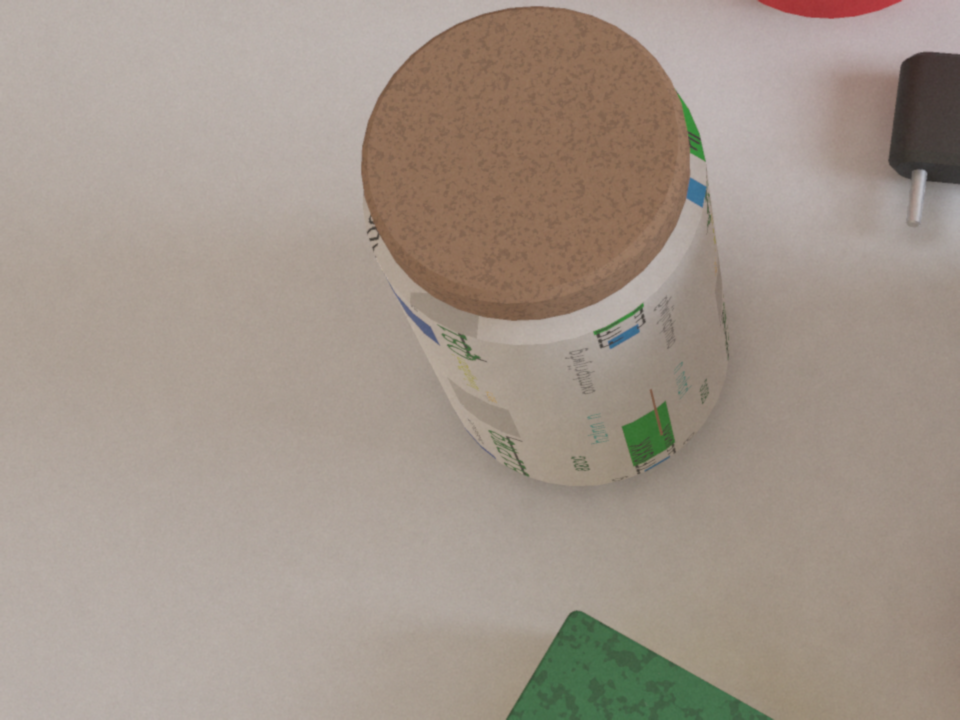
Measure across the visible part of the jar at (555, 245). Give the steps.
True size ≈ 8.3 cm
Opposite edges: (382, 269), (713, 224)
Size in the image = sqrt((713 - 382)^2 + (269 - 224)^2) = 334 px
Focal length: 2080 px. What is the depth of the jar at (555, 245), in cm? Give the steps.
Distance = focal length * true size / size in the image = 2080 * 8.3 / 334 = 51.7 cm
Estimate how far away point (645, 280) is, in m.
0.496
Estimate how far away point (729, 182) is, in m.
0.637
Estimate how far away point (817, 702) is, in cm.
57.7
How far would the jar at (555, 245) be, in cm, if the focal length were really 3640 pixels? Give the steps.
Distance = focal length * true size / size in the image = 3640 * 8.3 / 334 = 90.5 cm
